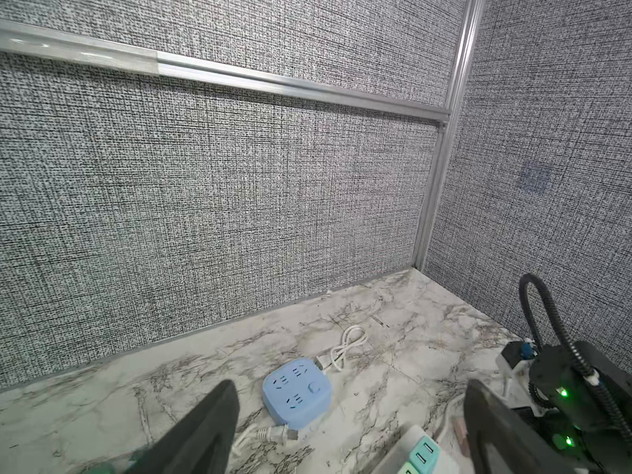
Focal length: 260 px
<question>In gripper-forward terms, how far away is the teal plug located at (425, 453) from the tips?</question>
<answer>11.9 cm</answer>
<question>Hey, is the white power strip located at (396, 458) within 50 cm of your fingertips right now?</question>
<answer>Yes</answer>
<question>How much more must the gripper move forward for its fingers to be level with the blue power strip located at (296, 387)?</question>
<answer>22.3 cm</answer>
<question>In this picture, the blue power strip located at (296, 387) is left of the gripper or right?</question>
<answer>Left</answer>
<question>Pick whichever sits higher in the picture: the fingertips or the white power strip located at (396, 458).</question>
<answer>The fingertips</answer>
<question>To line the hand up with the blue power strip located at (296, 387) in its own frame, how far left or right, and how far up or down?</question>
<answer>Left 8.1 cm, down 30.8 cm</answer>
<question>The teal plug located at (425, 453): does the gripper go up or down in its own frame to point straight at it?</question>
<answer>Down</answer>
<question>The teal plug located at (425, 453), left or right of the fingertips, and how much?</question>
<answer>Right 9.8 cm</answer>
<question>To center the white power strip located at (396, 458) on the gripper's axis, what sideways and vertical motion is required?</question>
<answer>Right 6.9 cm, down 32.3 cm</answer>
